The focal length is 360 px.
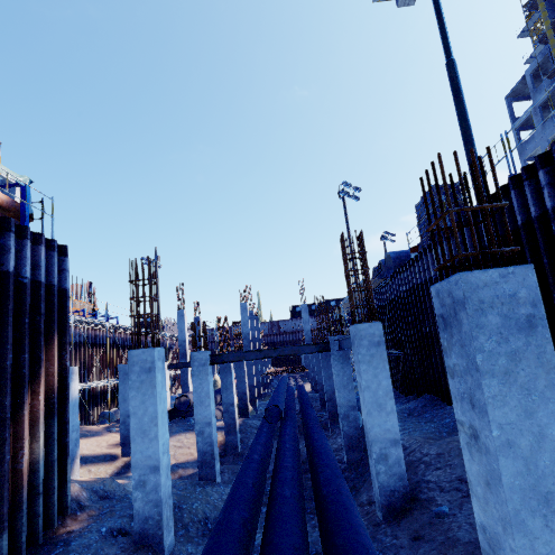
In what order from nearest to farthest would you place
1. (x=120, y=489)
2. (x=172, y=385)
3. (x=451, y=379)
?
(x=451, y=379) → (x=120, y=489) → (x=172, y=385)

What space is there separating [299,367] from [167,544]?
3783 centimetres

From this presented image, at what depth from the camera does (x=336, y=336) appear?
41.5ft

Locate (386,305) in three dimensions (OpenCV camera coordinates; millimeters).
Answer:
(6476, 1733, 21209)

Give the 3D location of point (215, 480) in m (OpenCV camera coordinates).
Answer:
(-2.06, 6.84, 11.78)

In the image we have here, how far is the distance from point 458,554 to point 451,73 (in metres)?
13.9

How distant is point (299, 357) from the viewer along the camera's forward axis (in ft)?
184

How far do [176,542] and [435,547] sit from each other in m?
5.40

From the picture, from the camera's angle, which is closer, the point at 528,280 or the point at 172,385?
the point at 528,280

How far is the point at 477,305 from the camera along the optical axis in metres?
2.86

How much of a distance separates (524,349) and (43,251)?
10046mm

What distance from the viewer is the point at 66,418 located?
29.6 feet

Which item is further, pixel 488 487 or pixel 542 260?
pixel 542 260

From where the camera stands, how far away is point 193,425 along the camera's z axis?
65.3 feet

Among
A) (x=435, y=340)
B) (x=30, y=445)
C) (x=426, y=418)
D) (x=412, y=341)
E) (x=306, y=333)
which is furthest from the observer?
(x=306, y=333)

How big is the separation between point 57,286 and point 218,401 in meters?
16.5

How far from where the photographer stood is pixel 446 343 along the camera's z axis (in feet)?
10.8

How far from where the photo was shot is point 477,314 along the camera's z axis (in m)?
2.85

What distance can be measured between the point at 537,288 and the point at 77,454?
1480 cm

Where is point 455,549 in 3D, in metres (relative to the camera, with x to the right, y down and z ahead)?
(2.63, 4.03, 5.12)

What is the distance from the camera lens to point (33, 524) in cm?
755

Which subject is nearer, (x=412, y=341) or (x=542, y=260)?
(x=542, y=260)

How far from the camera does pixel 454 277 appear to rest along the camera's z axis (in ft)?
9.85
